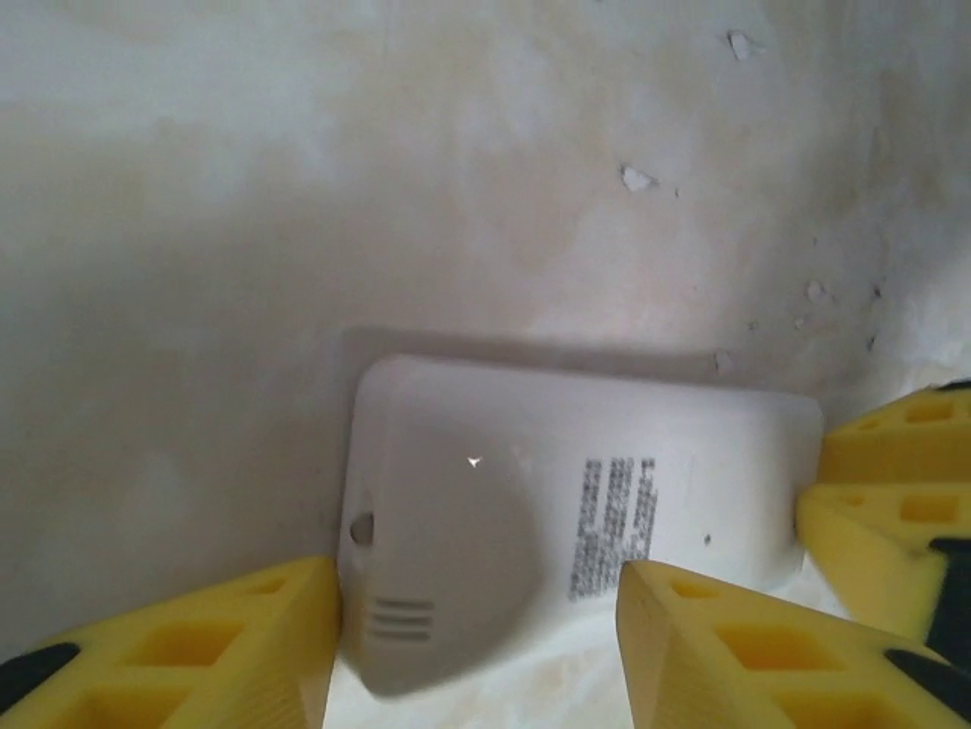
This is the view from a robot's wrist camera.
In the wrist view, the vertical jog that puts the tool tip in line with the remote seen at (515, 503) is 11 millimeters up.
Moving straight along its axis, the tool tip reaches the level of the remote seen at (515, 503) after 7 millimeters.
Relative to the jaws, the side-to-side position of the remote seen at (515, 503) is 5 millimeters right.
